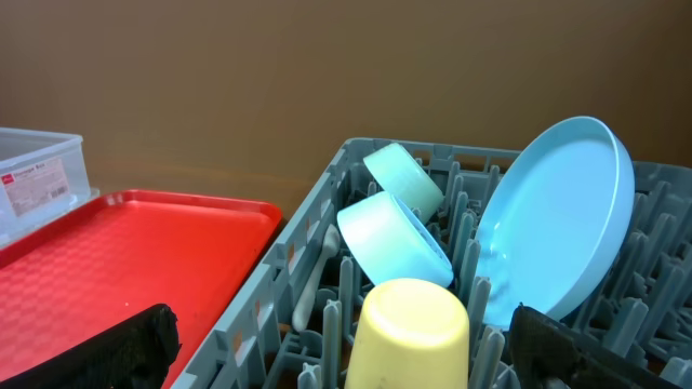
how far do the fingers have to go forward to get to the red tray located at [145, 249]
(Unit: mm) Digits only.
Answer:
300
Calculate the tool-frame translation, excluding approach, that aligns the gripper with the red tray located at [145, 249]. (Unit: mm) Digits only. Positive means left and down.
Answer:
(+253, +177)
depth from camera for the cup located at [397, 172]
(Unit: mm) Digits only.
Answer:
405
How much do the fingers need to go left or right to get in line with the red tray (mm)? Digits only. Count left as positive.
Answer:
+253
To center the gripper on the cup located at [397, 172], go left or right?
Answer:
right
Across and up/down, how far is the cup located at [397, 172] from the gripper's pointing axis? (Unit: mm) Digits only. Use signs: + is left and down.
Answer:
(-61, +75)
